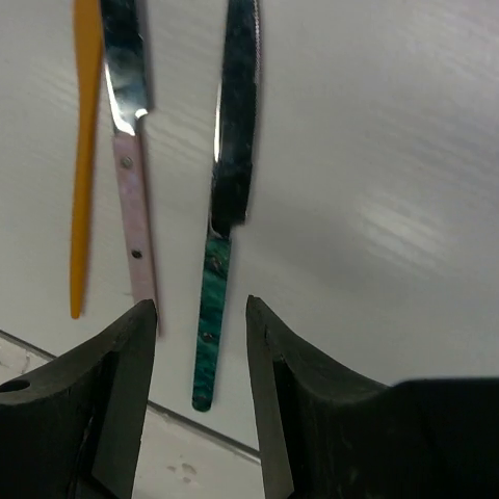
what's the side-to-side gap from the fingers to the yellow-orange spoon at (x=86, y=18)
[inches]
Left by 2 inches.
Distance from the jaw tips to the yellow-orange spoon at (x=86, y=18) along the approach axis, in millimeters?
Approx. 101 millimeters.
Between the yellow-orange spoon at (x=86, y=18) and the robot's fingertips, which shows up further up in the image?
The yellow-orange spoon at (x=86, y=18).
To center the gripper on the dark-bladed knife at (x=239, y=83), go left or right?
Right.
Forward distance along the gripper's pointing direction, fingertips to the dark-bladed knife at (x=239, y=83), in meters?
Approx. 0.08 meters.
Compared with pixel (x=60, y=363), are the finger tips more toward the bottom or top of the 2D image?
Top.
